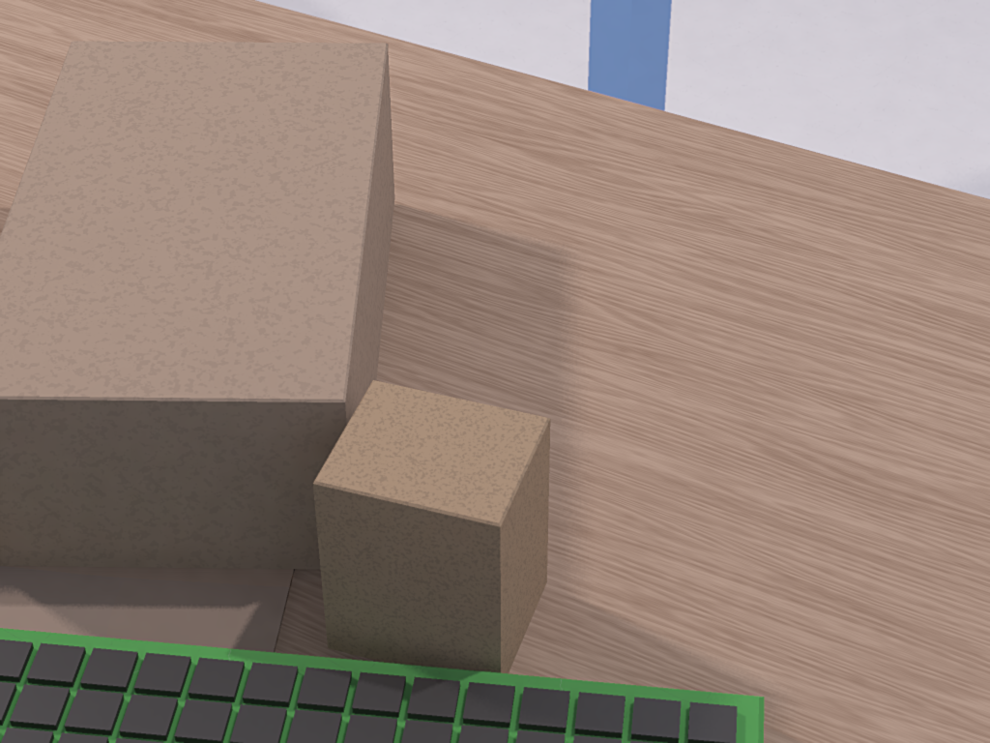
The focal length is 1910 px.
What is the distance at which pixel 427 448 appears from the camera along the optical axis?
65.2 cm

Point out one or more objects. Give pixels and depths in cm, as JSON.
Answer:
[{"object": "box", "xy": [433, 530], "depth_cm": 63.5}]

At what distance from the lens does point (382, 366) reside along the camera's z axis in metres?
0.816

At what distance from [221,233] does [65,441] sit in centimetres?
11.0

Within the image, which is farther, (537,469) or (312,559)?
(312,559)

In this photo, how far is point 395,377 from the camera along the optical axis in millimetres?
810

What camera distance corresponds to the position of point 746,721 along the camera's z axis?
64.7cm

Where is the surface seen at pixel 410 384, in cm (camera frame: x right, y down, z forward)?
(-3.6, 0.6, 80.6)

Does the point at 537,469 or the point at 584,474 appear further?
the point at 584,474

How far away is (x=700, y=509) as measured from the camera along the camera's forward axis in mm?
748

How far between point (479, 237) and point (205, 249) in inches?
7.30

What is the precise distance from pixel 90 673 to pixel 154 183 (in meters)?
0.210

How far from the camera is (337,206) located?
2.476 ft

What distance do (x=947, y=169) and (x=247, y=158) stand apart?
1751 mm

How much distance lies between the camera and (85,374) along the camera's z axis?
0.677 metres

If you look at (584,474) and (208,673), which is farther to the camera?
(584,474)

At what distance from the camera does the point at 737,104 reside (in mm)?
2509

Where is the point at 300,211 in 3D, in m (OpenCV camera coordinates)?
(-0.077, -0.063, 0.752)
